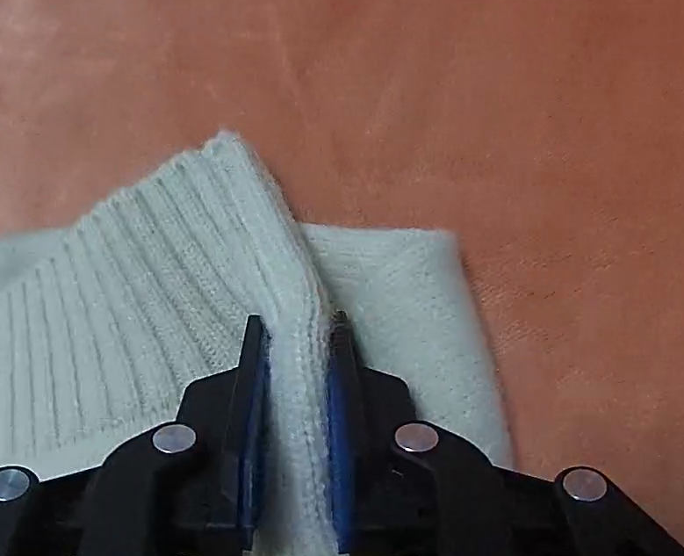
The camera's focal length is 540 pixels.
[request] What depth would a depth sensor at the camera report for the surface at (379, 299)?
A: 6.1 centimeters
B: 13.2 centimeters
[reply] B
[request] Say the depth of the surface at (134, 98).
A: 34.8 centimeters
B: 10.5 centimeters
C: 19.1 centimeters
D: 63.5 centimeters
[reply] C
[request] Please determine how far apart the surface at (385, 439) and the surface at (40, 40) are.
A: 14.7 centimeters
B: 8.0 centimeters
C: 26.8 centimeters
[reply] C
